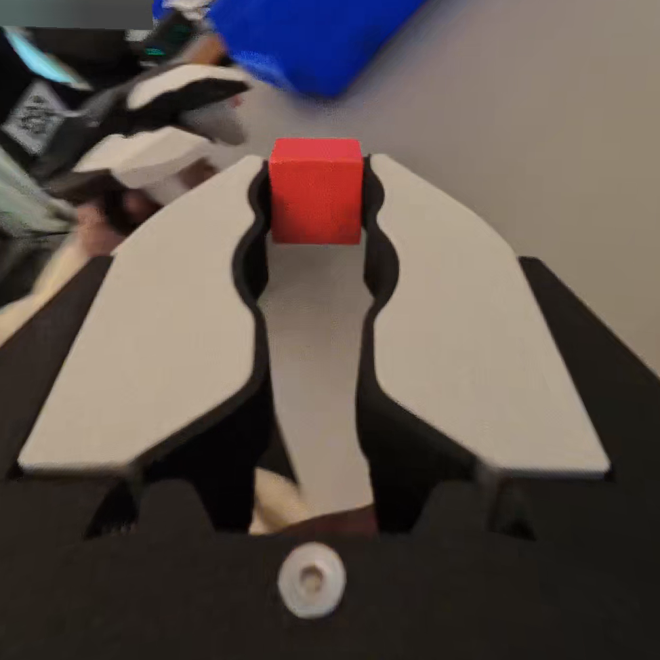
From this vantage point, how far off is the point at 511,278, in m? About 0.091 m from the camera.
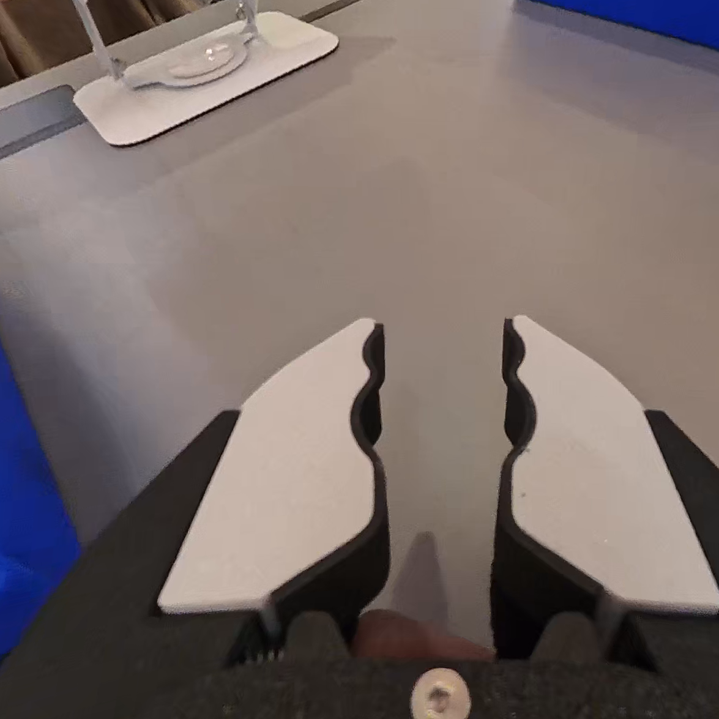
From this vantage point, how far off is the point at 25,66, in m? About 1.447 m from the camera.
